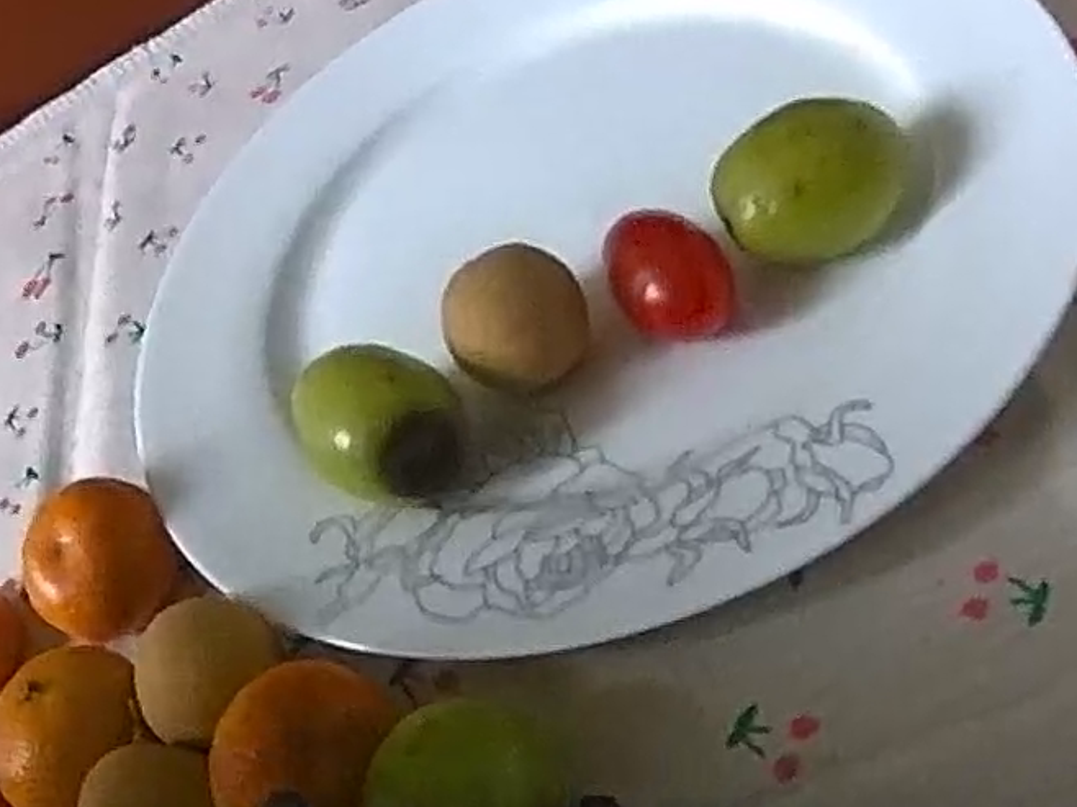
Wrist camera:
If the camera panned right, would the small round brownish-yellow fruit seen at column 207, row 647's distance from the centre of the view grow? Yes.
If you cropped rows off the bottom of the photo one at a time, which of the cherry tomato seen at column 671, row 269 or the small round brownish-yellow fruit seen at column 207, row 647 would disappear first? The small round brownish-yellow fruit.
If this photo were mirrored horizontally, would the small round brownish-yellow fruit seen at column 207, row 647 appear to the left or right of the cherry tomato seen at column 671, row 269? Right.
